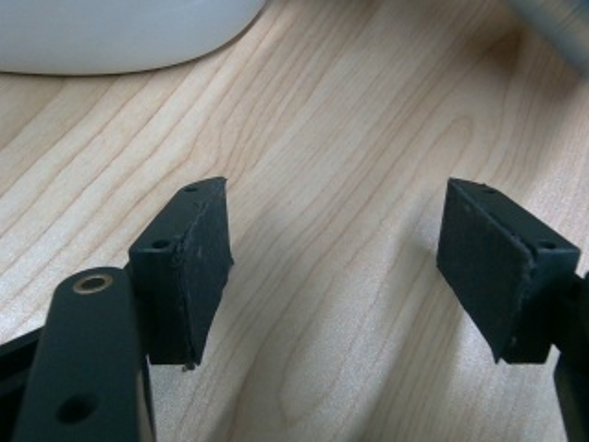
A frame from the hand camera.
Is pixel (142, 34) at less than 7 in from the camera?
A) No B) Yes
B)
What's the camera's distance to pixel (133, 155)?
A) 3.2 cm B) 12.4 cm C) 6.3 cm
B)
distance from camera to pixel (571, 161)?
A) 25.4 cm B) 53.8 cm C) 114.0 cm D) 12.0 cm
D)
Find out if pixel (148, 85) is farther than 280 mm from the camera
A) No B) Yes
A)
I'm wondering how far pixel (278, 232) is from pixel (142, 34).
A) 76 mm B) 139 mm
A)
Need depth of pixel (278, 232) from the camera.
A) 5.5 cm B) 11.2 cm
B)
